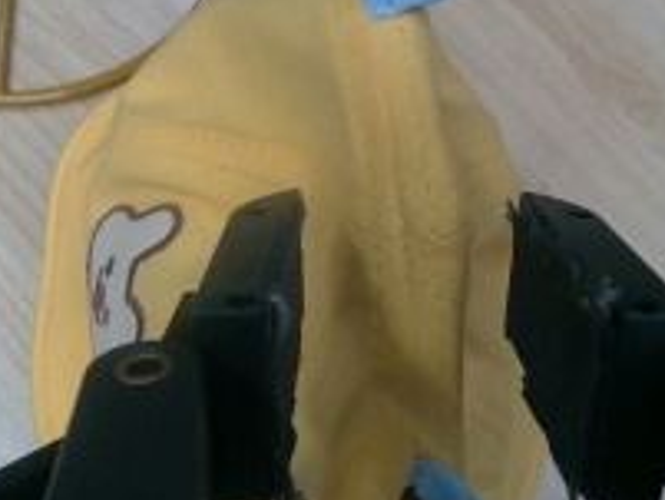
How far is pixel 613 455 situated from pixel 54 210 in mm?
199

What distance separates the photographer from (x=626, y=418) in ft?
0.252

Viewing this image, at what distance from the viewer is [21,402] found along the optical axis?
0.224 metres

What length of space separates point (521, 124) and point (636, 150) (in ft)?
0.158

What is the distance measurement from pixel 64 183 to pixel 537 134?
172 mm

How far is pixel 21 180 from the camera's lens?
239 mm

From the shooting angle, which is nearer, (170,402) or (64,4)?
(170,402)

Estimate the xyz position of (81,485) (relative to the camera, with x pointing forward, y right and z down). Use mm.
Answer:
(57, -20, 18)

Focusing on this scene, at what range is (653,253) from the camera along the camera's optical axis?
270 millimetres

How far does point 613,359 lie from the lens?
7.5cm

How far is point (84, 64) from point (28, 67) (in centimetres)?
1.9

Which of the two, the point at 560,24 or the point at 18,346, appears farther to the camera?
the point at 560,24

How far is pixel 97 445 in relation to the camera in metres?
0.061

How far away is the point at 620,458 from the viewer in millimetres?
78

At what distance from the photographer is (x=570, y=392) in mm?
83

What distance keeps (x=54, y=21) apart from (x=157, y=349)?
0.714ft

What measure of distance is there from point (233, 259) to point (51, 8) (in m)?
0.211

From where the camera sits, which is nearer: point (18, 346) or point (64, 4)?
point (18, 346)

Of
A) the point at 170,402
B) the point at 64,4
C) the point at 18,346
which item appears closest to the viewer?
the point at 170,402

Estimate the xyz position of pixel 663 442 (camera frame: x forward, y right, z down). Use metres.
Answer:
(0.077, 0.035, 0.021)

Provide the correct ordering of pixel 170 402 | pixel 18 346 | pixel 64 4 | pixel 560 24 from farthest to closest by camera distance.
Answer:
pixel 560 24 > pixel 64 4 > pixel 18 346 > pixel 170 402

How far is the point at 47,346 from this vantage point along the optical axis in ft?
0.736

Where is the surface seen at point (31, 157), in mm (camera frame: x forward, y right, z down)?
(241, -101, -31)
